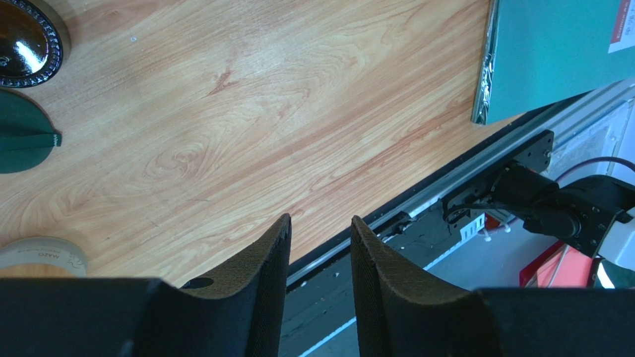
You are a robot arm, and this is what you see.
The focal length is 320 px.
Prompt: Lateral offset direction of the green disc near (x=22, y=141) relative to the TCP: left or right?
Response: Left

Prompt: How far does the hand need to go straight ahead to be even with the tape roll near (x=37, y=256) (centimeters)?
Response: 1.5 centimeters

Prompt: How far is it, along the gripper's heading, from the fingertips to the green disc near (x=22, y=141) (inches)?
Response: 2.3 inches

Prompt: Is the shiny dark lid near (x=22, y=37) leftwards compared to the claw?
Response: Yes

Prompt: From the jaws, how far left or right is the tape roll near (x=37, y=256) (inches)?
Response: Left 7.4 inches

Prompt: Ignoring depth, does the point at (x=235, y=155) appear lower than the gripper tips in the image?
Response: No

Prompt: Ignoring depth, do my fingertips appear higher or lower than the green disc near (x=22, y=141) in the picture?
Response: Lower

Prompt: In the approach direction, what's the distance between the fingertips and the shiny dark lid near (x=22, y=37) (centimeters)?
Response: 7.1 centimeters

